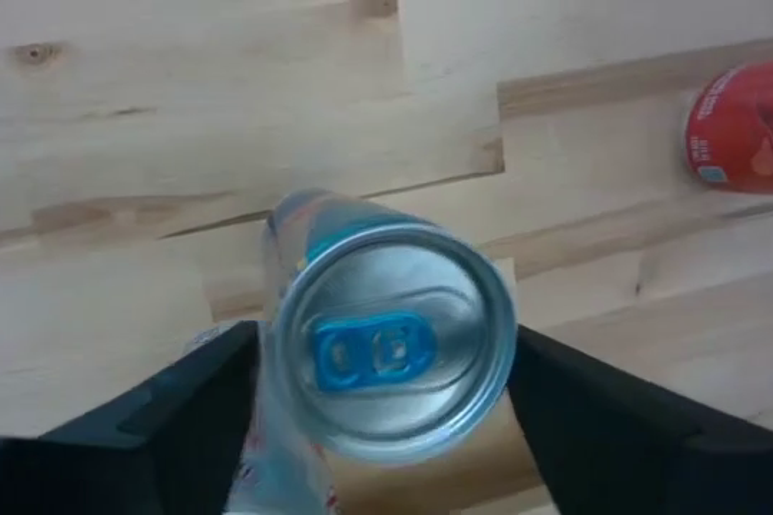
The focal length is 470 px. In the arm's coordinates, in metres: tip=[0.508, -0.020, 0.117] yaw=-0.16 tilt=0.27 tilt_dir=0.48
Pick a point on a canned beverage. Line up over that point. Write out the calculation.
Canned beverage: pixel (390, 345)
Going straight down, the gripper lands at: (382, 342)
Error right in the image ≈ -0.004 m
Error up in the image ≈ 0.006 m
Image right, in the arm's axes = (cos(yaw), sin(yaw)) = (cos(-0.16), sin(-0.16)) = (0.987, -0.159)
Image up, in the arm's axes = (-sin(yaw), cos(yaw)) = (0.159, 0.987)
Move = error right * image right + error up * image up = -0.004 * (0.987, -0.159) + 0.006 * (0.159, 0.987) = (-0.003, 0.007) m
Goal = tip + move = (0.508, -0.020) + (-0.003, 0.007) = (0.505, -0.013) m
Length of the move = sqrt((-0.003)^2 + 0.007^2) = 0.008 m
Already lined up (within 0.02 m)? 0.008 < 0.02, so yes
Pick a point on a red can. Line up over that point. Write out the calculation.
Red can: pixel (740, 119)
Going straight down, the gripper lands at: (382, 342)
Error right in the image ≈ 0.196 m
Error up in the image ≈ 0.063 m
Image right, in the arm's axes = (cos(yaw), sin(yaw)) = (cos(-0.16), sin(-0.16)) = (0.987, -0.159)
Image up, in the arm's axes = (-sin(yaw), cos(yaw)) = (0.159, 0.987)
Move = error right * image right + error up * image up = 0.196 * (0.987, -0.159) + 0.063 * (0.159, 0.987) = (0.203, 0.031) m
Goal = tip + move = (0.508, -0.020) + (0.203, 0.031) = (0.711, 0.011) m
Length of the move = sqrt(0.203^2 + 0.031^2) = 0.205 m
Already lined up (within 0.02 m)? 0.205 >= 0.02, so no
